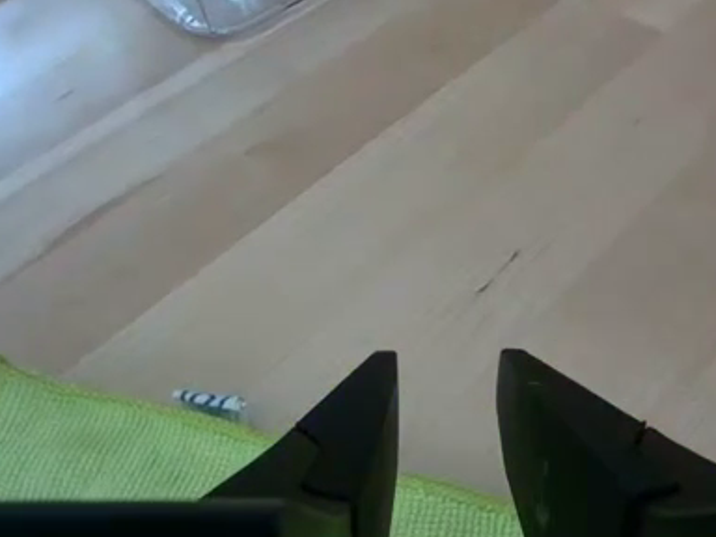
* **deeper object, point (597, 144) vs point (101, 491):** point (597, 144)
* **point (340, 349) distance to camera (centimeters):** 19.1
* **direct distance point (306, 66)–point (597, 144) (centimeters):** 12.7
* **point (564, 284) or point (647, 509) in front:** point (647, 509)
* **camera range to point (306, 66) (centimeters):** 26.7
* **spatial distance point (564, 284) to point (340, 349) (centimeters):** 7.6
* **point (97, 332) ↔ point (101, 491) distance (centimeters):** 5.5
